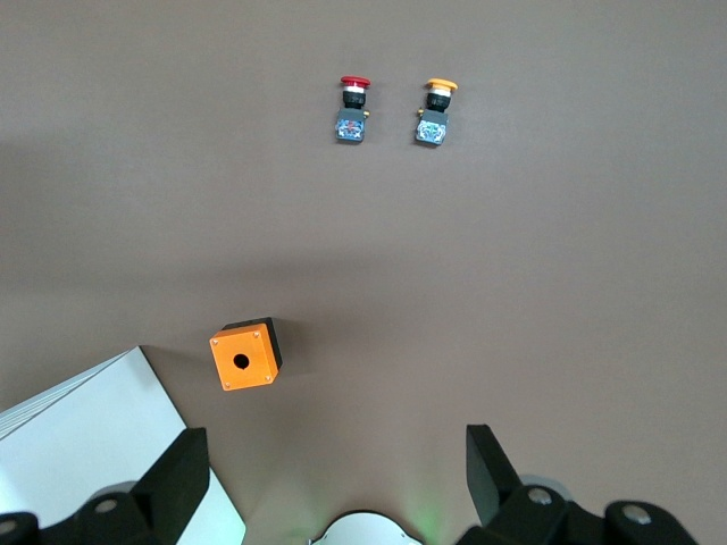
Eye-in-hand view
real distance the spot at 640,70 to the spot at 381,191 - 365 millimeters
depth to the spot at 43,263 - 640 millimeters
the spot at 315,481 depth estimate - 703 millimeters
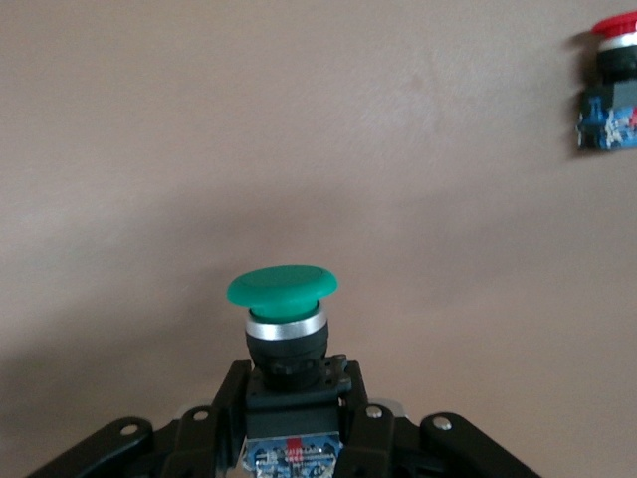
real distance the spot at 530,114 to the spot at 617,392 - 228 millimeters
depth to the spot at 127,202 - 259 millimeters
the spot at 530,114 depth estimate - 254 millimeters
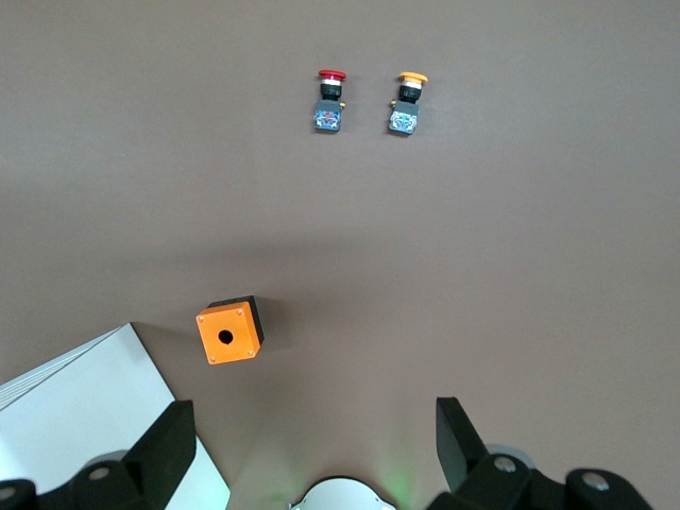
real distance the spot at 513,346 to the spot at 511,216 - 208 millimeters
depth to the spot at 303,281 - 638 millimeters
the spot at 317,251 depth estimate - 627 millimeters
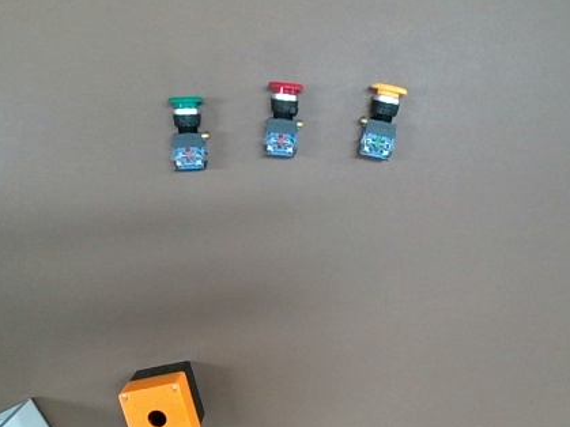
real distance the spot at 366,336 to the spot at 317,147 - 234 millimeters
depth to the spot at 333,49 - 585 millimeters
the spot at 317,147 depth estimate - 600 millimeters
